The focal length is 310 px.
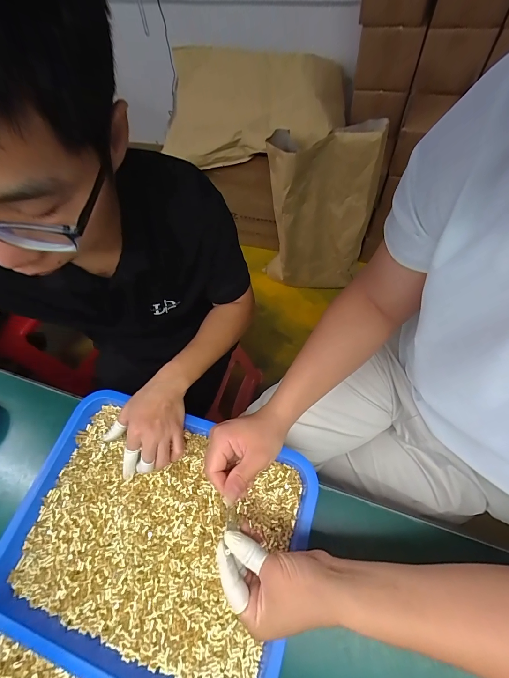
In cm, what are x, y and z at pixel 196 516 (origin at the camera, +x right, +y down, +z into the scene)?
(-7.8, 23.8, 41.4)

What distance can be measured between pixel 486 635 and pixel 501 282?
0.949 ft

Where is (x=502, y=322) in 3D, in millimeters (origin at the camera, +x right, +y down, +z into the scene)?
(200, -13, 249)

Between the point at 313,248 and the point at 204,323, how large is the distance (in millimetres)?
862

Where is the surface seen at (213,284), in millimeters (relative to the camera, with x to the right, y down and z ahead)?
(-70, -93, 526)

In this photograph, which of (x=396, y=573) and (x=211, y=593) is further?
(x=211, y=593)

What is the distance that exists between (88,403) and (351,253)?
1110 mm

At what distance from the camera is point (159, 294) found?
0.497 m

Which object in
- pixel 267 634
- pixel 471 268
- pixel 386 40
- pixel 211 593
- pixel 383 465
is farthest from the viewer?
pixel 386 40

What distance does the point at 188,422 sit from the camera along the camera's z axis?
463 mm

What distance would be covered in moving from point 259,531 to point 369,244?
4.159 ft

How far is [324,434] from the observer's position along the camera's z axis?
51.9 centimetres

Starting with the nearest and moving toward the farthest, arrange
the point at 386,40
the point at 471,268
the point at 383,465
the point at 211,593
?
the point at 471,268, the point at 211,593, the point at 383,465, the point at 386,40

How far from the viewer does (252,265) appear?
161.0 centimetres

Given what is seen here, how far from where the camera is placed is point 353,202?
3.557 ft

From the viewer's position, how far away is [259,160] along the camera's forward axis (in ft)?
3.709

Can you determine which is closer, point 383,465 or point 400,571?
point 400,571

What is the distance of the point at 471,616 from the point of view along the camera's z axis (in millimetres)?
267

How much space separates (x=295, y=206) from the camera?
106.7 centimetres

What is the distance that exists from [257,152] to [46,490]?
116.0 centimetres

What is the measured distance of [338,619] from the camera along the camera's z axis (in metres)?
0.282

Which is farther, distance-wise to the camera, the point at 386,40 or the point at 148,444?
the point at 386,40

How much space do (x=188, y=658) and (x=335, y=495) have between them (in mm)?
255
